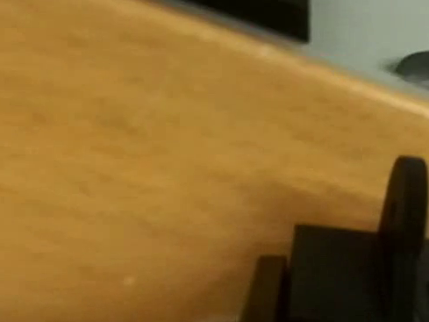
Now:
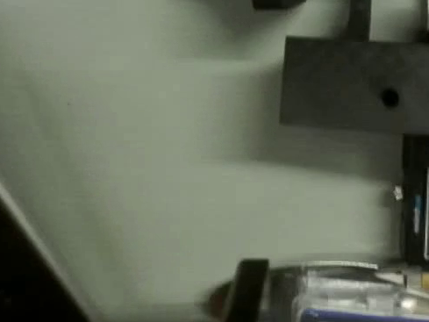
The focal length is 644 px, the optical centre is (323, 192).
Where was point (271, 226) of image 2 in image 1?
out of view
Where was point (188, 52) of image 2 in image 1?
out of view
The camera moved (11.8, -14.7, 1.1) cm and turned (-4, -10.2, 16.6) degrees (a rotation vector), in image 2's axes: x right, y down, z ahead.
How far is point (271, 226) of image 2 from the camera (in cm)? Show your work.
In image 1: out of view, so can't triangulate
Depth by eye ≈ 28.5 cm
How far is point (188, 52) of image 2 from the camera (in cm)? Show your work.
In image 1: out of view, so can't triangulate
Depth by eye ≈ 25.6 cm
